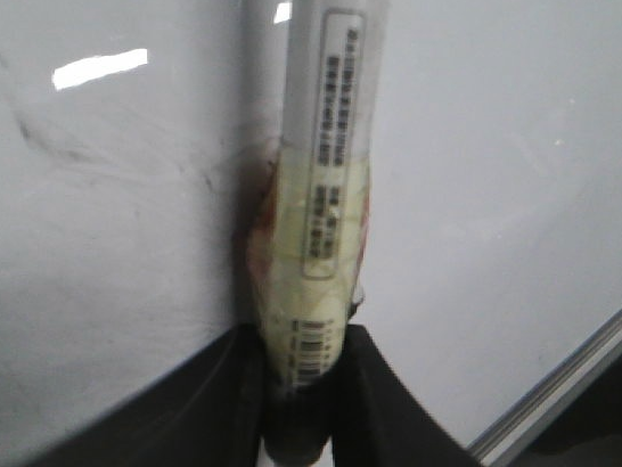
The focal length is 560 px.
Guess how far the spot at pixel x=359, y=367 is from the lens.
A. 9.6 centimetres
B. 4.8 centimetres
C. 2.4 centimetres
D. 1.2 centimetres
A

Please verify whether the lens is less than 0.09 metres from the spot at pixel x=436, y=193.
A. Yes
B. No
B

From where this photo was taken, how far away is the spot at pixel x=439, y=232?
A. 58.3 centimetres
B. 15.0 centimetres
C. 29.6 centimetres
B

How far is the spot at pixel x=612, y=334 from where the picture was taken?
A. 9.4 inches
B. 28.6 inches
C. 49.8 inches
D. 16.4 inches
A

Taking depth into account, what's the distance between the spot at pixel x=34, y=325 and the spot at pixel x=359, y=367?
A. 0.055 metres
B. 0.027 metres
A

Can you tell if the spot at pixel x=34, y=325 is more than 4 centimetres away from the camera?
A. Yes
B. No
A

